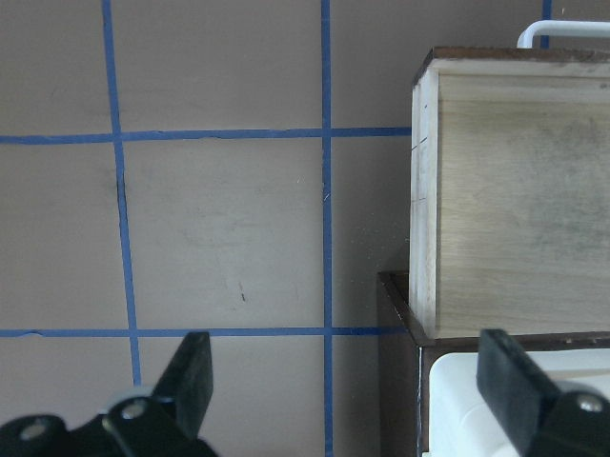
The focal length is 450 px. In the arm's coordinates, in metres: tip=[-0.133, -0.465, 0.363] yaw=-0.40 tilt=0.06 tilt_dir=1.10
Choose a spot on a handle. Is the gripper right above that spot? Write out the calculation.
Handle: pixel (583, 29)
Going straight down, the gripper lands at: (328, 215)
Offset right in the picture ≈ 0.210 m
Offset up in the picture ≈ 0.167 m
Picture right, in the arm's axes = (cos(yaw), sin(yaw)) = (cos(-0.40), sin(-0.40)) = (0.921, -0.389)
Picture up, in the arm's axes = (-sin(yaw), cos(yaw)) = (0.389, 0.921)
Move = offset right · picture right + offset up · picture up = 0.210 · (0.921, -0.389) + 0.167 · (0.389, 0.921) = (0.258, 0.072) m
Target = tip + move = (-0.133, -0.465) + (0.258, 0.072) = (0.125, -0.393) m
Distance to move = √(0.258² + 0.072²) = 0.268 m
Lined up (within 0.02 m)? 0.268 ≥ 0.02, so no
